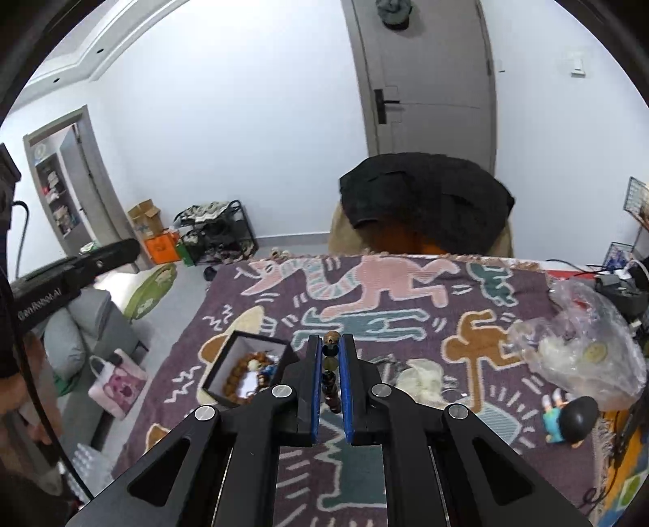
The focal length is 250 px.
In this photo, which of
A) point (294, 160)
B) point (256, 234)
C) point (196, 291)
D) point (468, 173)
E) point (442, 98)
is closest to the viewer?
point (468, 173)

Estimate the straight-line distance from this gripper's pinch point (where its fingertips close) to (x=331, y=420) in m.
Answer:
0.230

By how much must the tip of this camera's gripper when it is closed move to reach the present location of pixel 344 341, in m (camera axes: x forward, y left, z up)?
(-0.018, -0.006, 0.008)

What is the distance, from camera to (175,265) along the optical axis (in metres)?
2.214

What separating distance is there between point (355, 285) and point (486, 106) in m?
1.558

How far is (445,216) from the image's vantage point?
0.571m

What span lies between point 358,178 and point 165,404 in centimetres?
70.2

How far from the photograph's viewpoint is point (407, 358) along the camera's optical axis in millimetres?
353

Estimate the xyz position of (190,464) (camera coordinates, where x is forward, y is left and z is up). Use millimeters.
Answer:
(44, 36, -48)

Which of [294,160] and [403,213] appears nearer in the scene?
[403,213]

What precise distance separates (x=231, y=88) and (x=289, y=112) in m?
0.476

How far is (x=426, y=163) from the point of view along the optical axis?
59.9cm

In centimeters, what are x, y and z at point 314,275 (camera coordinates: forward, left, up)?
(52.9, 3.0, 0.9)

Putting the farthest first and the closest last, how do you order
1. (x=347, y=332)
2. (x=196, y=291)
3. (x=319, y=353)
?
(x=196, y=291), (x=347, y=332), (x=319, y=353)

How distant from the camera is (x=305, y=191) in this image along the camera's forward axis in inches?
68.30

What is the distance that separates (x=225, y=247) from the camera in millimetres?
1918

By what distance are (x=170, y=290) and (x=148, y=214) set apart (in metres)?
0.826

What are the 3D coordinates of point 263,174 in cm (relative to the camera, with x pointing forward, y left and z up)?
(167.4, 47.5, 76.6)

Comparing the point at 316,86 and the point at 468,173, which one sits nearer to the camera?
the point at 468,173

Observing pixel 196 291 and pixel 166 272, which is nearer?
pixel 196 291

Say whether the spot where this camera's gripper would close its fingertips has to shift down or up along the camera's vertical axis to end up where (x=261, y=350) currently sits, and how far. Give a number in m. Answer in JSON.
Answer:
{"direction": "down", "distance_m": 0.080}

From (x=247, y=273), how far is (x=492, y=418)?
56.2 centimetres

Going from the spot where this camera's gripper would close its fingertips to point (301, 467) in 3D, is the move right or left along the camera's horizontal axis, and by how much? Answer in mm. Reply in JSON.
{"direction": "left", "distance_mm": 35}

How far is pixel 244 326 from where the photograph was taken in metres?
0.459

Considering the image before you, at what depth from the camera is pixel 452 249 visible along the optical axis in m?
0.573

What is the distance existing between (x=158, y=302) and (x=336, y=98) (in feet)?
6.797

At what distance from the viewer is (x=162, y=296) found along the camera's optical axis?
1847 mm
